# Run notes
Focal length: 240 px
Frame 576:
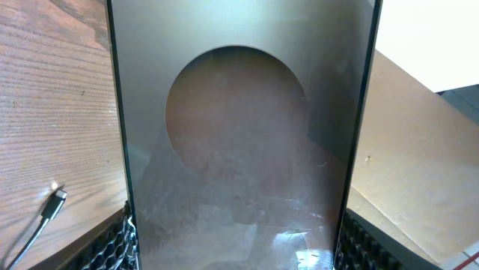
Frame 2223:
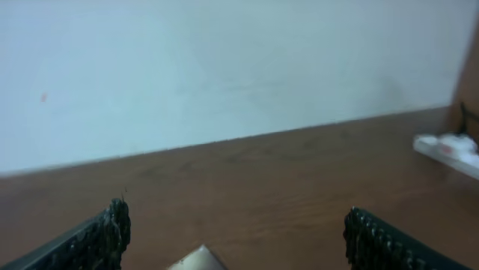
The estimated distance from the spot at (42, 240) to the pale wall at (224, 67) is 47.7 cm.
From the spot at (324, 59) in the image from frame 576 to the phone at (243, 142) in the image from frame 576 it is 3.3 cm.
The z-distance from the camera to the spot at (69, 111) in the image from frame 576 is 17.4 cm.
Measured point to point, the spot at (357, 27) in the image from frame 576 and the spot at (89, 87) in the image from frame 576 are 17.6 cm apart.
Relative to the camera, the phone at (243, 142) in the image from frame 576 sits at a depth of 7.4 cm.
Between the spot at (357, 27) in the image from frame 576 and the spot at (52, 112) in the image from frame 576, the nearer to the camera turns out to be the spot at (357, 27) in the image from frame 576.
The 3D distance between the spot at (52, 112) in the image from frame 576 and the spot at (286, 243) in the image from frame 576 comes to 17.2 cm.
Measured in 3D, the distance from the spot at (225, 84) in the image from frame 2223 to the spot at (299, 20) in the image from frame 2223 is 24.9 cm.
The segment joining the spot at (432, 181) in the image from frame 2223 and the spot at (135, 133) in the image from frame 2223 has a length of 66.1 cm.
